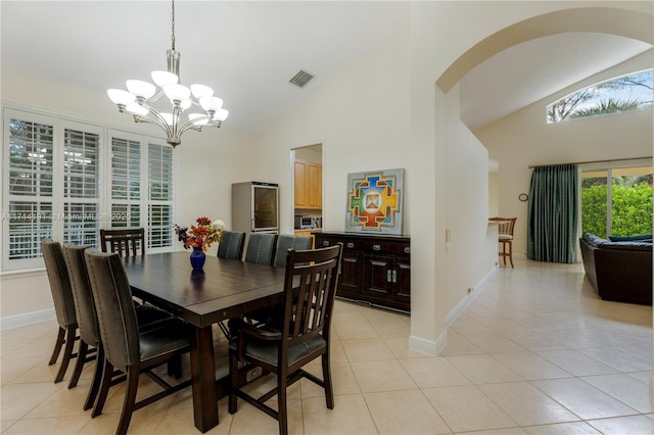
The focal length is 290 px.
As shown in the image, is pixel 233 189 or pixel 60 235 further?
pixel 233 189

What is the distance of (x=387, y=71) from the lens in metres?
3.92

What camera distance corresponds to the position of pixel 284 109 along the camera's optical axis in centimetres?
495

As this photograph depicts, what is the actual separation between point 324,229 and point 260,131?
2.29 meters

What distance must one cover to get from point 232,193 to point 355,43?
9.94ft

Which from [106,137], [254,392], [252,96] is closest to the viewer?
[254,392]

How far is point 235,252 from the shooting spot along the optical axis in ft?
10.4

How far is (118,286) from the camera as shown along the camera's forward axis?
147 centimetres

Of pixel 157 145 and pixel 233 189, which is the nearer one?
pixel 157 145

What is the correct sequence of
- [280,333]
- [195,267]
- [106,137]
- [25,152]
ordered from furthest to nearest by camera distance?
[106,137]
[25,152]
[195,267]
[280,333]

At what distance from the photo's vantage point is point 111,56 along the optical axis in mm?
3131

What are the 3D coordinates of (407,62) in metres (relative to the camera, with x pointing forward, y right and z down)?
(3.72, 1.02, -1.97)

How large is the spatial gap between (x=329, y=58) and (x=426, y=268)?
3.17 m

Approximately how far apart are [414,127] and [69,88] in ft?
12.8

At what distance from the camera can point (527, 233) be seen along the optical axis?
24.0 feet

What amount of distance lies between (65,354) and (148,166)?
2.64 meters

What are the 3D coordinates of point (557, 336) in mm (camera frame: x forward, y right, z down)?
(2863, 2262, 1169)

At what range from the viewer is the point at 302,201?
572cm

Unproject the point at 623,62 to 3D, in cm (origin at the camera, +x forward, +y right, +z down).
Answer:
(595, 606, -316)

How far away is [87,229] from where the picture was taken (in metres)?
3.53

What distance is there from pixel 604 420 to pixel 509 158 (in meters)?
7.14

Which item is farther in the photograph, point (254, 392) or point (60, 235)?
point (60, 235)

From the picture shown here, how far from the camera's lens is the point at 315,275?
5.31ft
